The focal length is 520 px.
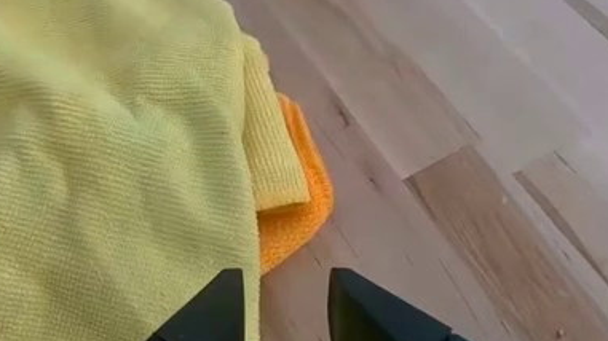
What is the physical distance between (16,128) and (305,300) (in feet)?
0.422

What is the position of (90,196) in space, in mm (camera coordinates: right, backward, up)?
(-73, -170, -9)

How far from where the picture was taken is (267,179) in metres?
0.195

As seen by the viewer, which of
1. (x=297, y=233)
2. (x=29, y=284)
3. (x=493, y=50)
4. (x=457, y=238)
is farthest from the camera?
(x=493, y=50)

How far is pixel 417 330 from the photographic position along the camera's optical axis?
77 millimetres

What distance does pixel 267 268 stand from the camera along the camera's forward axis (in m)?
0.203

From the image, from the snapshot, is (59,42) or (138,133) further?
(59,42)

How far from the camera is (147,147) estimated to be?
0.178 m

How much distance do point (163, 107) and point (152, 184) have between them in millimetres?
32

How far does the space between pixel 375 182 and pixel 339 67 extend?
6.7cm

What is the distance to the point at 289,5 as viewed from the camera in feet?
0.946

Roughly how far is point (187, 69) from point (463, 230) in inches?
5.25

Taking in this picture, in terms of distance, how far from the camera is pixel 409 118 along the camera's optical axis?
0.256m

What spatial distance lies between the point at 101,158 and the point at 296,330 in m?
0.101

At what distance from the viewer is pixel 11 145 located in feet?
0.569

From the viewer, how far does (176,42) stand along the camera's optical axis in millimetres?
209

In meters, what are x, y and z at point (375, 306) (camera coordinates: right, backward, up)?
(0.012, -0.086, -0.023)

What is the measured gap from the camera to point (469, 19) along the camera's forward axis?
28.7 cm

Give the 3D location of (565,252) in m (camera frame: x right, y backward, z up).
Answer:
(0.108, -0.226, -0.035)

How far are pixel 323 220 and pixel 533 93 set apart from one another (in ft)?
0.422

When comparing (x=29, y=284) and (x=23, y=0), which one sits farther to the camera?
(x=23, y=0)

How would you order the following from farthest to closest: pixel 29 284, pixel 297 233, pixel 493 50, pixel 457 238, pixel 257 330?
pixel 493 50, pixel 457 238, pixel 297 233, pixel 257 330, pixel 29 284

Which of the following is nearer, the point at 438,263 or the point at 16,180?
the point at 16,180
